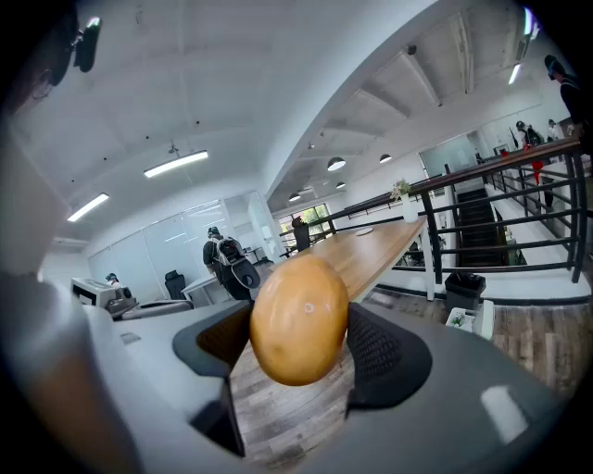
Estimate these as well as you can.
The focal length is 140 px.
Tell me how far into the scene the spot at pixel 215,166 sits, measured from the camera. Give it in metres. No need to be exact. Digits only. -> 3.27
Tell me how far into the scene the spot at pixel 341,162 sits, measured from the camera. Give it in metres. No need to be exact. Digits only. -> 3.33
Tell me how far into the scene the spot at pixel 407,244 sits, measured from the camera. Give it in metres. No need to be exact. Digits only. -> 0.64
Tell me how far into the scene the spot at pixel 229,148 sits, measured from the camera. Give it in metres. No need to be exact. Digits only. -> 3.02
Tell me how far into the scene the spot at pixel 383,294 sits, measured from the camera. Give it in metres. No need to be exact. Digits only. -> 1.35
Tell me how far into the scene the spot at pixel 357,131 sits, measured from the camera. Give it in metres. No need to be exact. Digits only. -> 4.13
